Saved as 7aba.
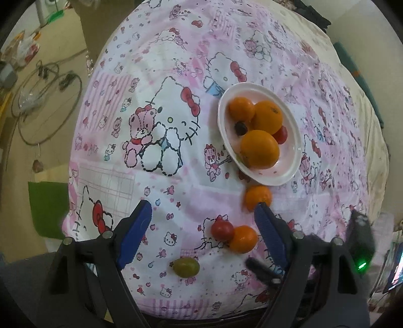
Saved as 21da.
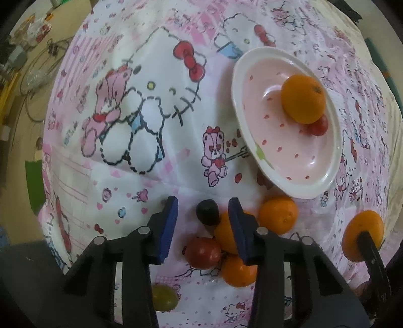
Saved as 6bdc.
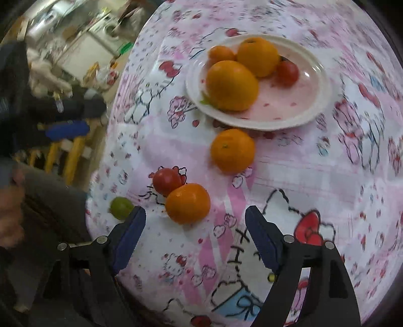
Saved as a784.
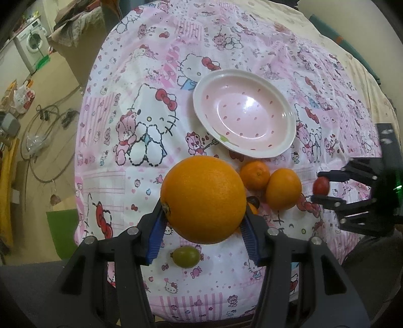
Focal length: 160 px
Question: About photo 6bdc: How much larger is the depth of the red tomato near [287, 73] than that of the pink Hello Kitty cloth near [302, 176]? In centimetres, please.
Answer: 2.1 centimetres

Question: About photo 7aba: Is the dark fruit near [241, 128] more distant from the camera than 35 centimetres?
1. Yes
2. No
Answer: 2

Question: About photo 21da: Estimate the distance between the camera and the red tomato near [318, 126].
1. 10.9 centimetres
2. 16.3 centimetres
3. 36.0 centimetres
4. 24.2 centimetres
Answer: 2

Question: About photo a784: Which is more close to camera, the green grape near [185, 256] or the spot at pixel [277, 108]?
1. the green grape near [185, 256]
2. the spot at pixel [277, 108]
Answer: 1

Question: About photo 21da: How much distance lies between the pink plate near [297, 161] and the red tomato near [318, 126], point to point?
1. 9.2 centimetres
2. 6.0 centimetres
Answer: 2

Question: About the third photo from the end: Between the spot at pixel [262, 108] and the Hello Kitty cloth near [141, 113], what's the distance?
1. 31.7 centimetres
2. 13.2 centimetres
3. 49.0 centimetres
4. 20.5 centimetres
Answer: 2

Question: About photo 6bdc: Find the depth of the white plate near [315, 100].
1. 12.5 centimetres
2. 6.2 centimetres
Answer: 1

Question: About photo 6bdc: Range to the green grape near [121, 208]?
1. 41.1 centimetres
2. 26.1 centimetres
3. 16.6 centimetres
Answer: 3

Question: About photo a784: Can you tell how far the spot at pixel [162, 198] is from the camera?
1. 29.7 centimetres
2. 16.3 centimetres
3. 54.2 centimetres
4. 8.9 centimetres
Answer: 4

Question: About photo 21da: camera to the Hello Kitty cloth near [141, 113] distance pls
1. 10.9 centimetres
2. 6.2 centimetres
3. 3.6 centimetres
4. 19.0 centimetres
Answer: 1

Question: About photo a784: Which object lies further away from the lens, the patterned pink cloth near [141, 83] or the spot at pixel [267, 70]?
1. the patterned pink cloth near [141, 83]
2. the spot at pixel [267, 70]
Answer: 2

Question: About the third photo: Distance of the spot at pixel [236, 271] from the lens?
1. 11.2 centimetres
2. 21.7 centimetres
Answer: 1

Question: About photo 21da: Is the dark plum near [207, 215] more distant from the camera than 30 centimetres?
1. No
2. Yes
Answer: 1

